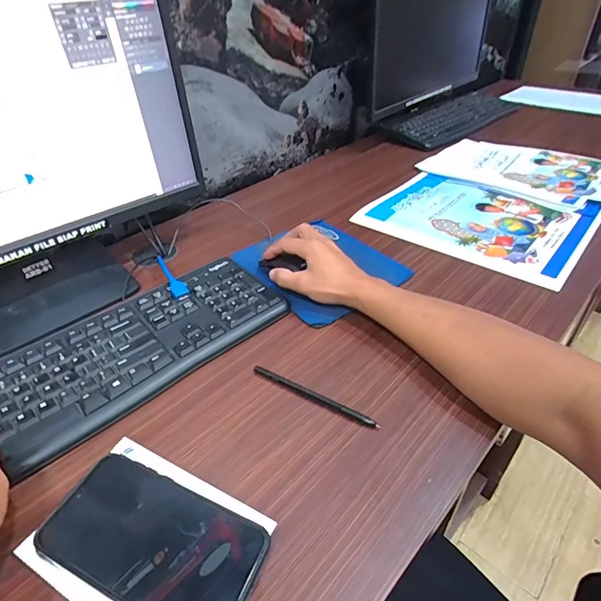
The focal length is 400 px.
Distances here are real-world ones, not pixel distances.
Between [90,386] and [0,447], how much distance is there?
0.084 m

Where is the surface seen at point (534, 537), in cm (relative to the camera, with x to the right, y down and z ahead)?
(60.1, 60.8, 103.1)

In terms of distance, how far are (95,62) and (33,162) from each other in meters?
0.136

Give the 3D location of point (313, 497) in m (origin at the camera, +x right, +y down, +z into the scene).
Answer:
(0.010, 0.158, 0.322)

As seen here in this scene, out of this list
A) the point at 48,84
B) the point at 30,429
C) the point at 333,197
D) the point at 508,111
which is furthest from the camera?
the point at 508,111

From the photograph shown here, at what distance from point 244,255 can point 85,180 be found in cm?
22.4

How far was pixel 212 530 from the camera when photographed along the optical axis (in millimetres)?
293

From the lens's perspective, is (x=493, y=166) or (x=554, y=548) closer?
(x=493, y=166)

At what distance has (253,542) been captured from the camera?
0.285 m

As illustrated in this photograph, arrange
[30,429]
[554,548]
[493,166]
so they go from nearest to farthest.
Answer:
[30,429], [493,166], [554,548]

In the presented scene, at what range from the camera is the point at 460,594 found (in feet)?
1.668

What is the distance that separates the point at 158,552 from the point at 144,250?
44.8 cm

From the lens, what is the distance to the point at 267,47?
0.759m

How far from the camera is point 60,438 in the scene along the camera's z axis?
0.362m

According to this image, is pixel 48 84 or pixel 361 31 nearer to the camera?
pixel 48 84

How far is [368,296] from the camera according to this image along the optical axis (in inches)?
17.52

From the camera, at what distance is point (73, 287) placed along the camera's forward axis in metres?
0.546

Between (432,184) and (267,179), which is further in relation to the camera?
(267,179)

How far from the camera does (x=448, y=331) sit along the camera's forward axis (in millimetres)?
382

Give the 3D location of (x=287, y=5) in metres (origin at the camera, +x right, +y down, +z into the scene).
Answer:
(-0.023, -0.548, 0.747)

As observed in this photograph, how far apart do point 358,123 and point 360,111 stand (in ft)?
0.126

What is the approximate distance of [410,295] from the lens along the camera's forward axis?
0.429 metres

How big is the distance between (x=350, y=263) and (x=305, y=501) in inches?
10.63
